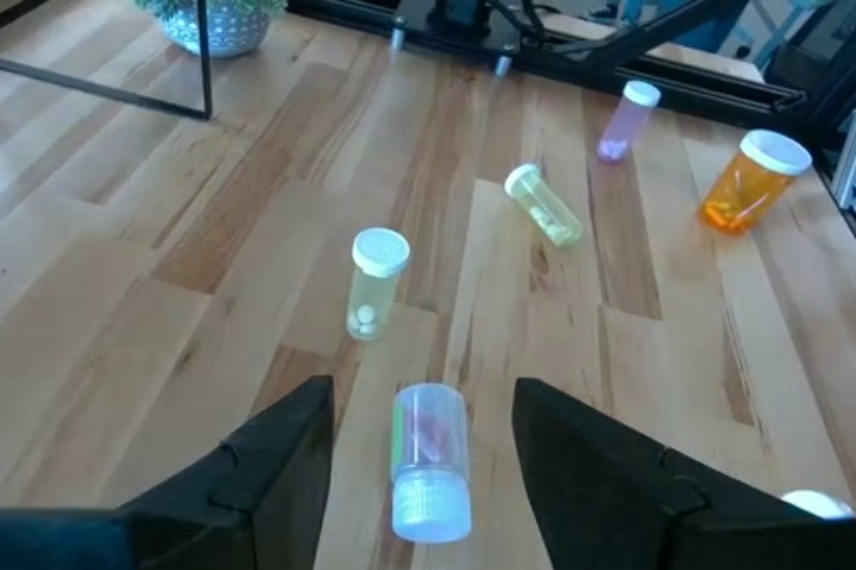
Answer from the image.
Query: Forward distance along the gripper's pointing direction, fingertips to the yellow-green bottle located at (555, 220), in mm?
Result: 285 mm
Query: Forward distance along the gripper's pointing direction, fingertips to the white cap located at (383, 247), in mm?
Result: 157 mm
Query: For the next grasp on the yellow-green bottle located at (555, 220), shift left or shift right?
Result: right
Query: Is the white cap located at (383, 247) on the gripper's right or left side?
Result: left
